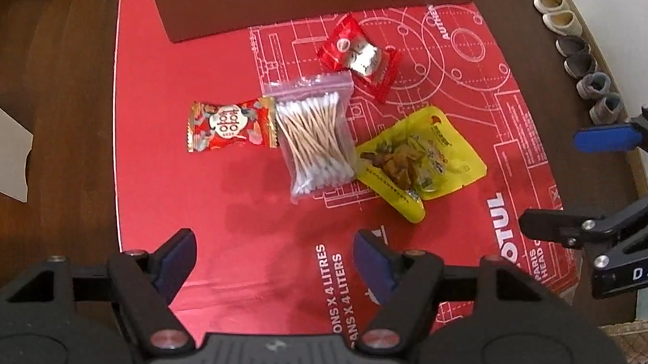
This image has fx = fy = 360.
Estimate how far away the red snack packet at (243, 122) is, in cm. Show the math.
True span ≈ 6.8 cm
Endpoints: (188, 126), (274, 121)
Span in the image = √((274 - 188)² + (126 - 121)²) = 86 px
Distance = focal length × true span / span in the image = 360 × 6.8 / 86 = 28.5 cm
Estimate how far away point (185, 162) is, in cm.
28.3
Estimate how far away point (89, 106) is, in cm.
100.8
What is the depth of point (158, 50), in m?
0.322
